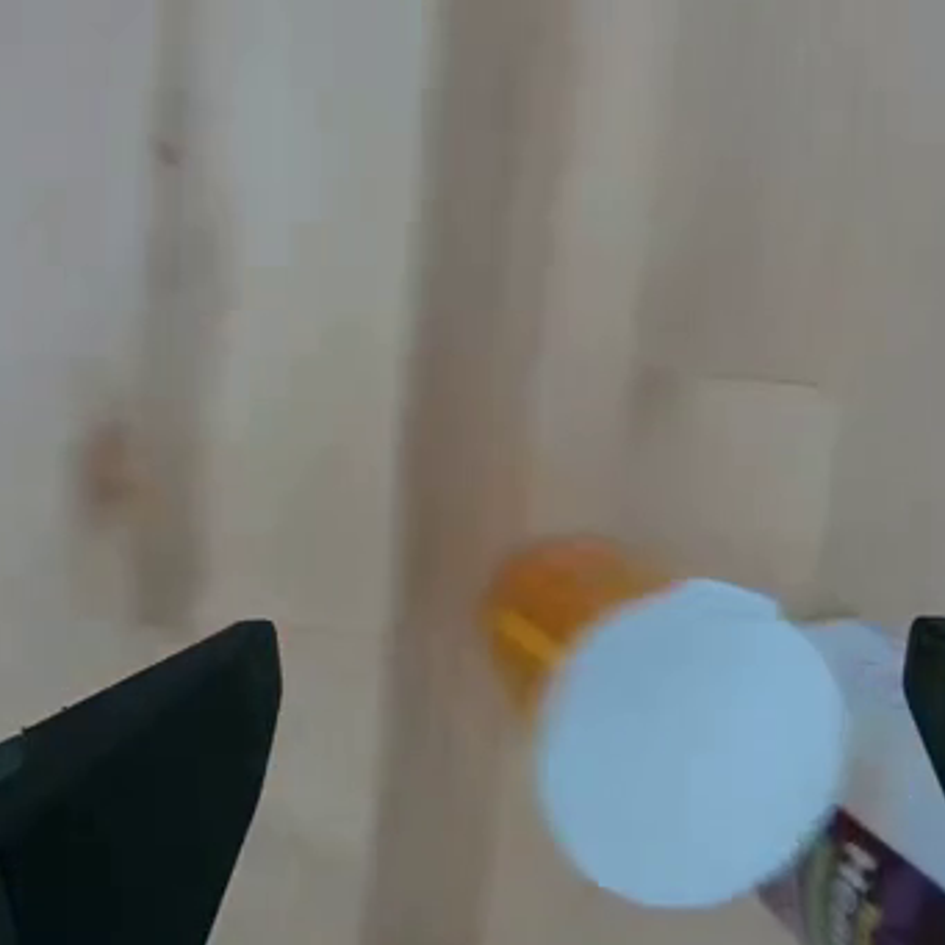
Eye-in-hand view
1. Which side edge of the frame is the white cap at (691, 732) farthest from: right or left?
Left
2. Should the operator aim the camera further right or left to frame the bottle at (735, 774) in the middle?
Right
